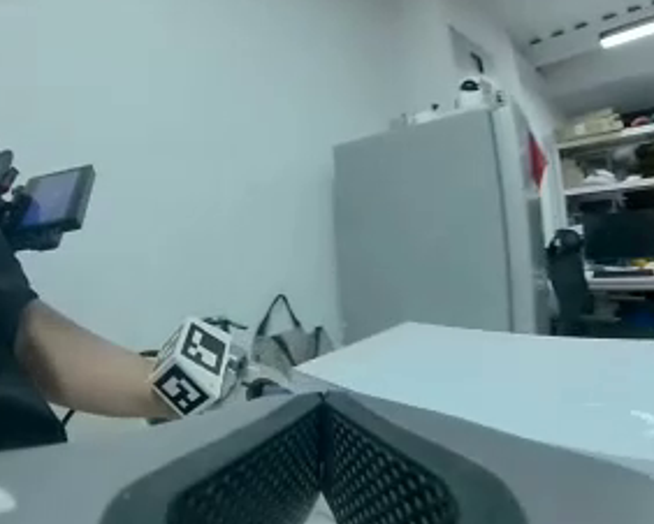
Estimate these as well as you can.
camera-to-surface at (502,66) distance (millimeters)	1724
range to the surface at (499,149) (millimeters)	751
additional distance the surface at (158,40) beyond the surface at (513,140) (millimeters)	121
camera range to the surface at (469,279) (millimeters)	845
